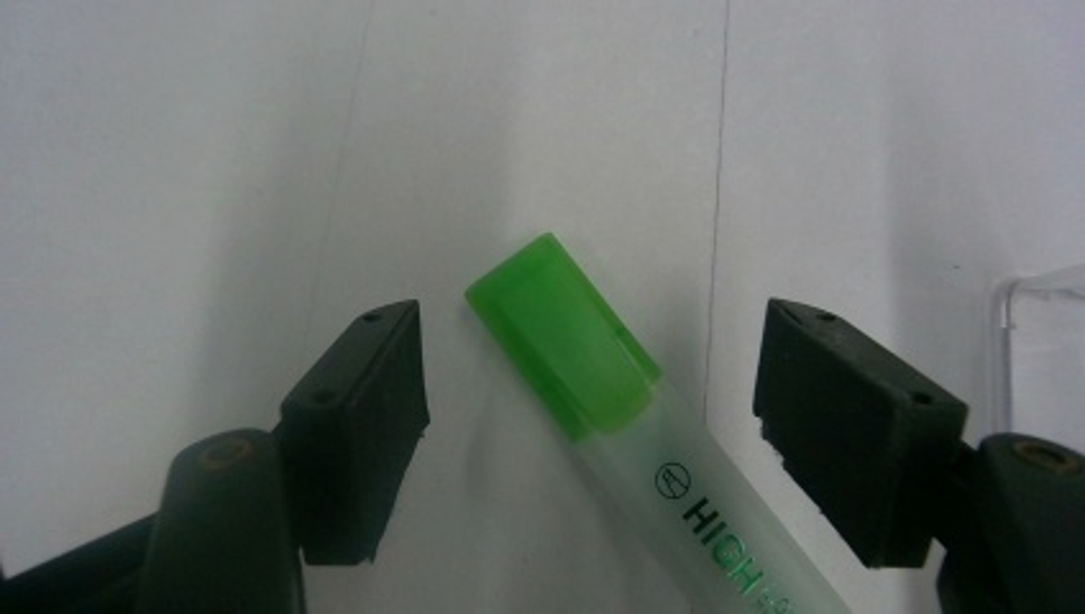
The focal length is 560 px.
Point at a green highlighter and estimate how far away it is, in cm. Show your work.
Position in the image: (728, 553)
Edges: (606, 489), (697, 418)
Size in pixels = √((697 − 606)² + (489 − 418)²) = 115 px
Real size ≈ 2.4 cm
Depth = focal length × real size ÷ size in pixels = 560 × 2.4 ÷ 115 = 11.7 cm
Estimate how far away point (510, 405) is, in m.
0.12
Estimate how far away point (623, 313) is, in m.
0.13
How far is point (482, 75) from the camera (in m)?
0.14
